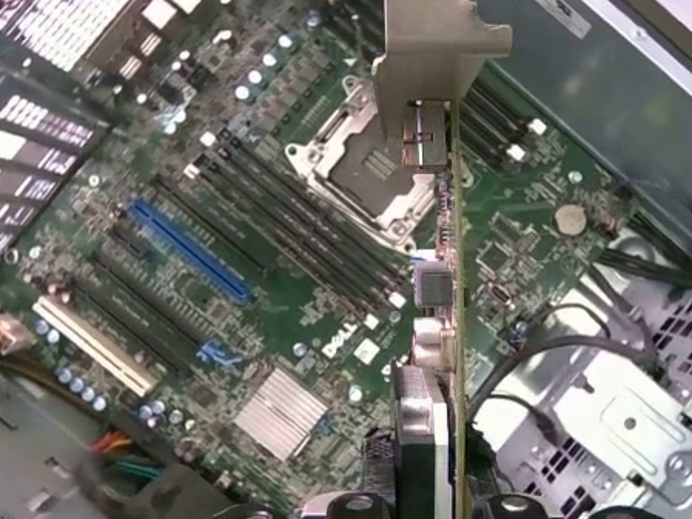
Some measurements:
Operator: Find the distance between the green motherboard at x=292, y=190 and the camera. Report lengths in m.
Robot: 0.381 m
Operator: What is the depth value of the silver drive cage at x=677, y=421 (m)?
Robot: 0.292 m
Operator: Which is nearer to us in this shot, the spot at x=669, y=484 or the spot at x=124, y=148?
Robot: The spot at x=669, y=484
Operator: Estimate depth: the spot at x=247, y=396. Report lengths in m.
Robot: 0.386 m
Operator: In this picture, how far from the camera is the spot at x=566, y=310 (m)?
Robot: 0.378 m
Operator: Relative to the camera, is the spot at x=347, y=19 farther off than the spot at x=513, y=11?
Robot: Yes
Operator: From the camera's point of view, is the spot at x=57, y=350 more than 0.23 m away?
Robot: Yes
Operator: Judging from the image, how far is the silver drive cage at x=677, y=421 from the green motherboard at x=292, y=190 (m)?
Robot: 0.253 m
